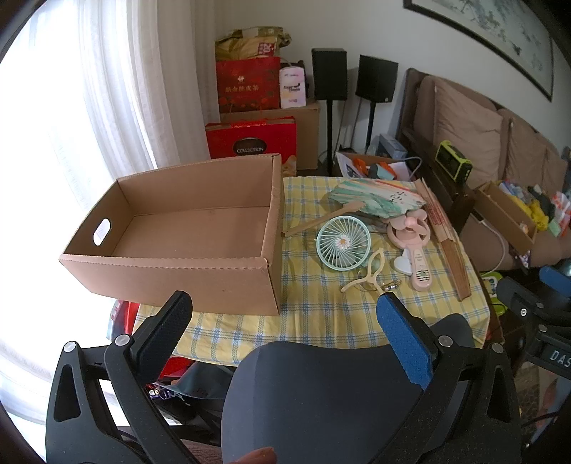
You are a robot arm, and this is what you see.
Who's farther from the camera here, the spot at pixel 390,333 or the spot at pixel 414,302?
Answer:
spot at pixel 414,302
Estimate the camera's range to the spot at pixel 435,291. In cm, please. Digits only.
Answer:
32.4
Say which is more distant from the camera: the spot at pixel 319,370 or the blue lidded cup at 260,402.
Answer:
Not in this picture.
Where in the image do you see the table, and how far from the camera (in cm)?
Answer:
321,329, 29.5 cm
